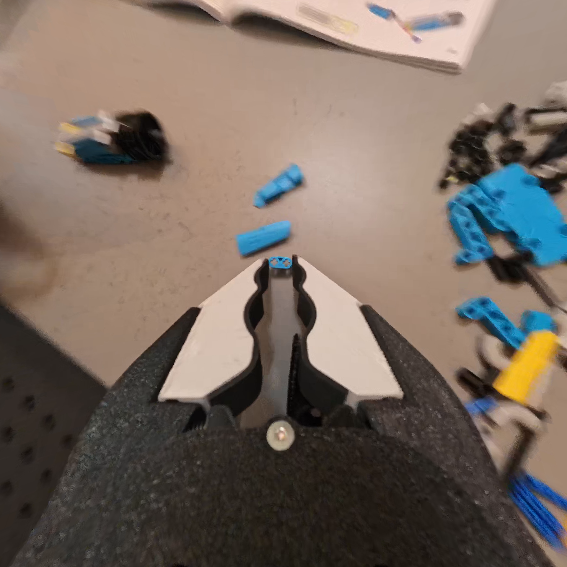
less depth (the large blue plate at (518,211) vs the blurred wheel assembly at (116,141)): the large blue plate
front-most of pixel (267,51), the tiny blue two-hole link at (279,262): the tiny blue two-hole link at (279,262)
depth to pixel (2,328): 179 mm
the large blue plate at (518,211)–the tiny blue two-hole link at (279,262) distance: 137 mm
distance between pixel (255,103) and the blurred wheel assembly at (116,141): 105 mm
